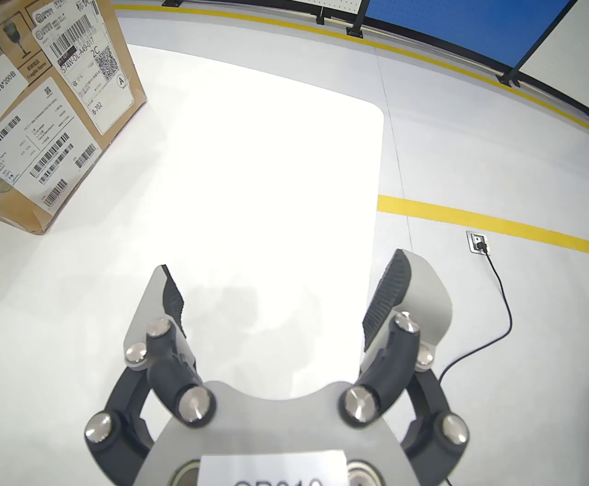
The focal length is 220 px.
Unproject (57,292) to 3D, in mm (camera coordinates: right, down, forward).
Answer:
(-226, 49, 213)

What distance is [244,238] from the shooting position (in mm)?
254

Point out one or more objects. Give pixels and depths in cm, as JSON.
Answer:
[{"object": "box", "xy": [60, 115], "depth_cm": 21.0}]

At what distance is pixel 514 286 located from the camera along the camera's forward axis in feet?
2.996

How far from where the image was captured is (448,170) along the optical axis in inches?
46.48

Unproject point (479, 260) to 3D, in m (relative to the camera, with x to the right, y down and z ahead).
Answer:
(0.870, 0.076, 0.945)

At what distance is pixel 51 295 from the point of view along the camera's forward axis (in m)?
0.211

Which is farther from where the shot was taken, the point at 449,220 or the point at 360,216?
the point at 449,220

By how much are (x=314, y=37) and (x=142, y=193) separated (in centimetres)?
205.1

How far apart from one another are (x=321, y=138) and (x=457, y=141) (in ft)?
4.891

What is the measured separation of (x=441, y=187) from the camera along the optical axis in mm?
1119

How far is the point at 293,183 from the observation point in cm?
29.1

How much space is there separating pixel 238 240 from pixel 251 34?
198.4 centimetres

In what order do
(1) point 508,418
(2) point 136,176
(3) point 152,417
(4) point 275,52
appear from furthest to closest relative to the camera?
(4) point 275,52 → (1) point 508,418 → (2) point 136,176 → (3) point 152,417

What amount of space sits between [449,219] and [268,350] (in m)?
1.158

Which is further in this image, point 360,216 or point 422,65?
point 422,65

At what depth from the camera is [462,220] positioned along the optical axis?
1.031m

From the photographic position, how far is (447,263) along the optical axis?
915mm
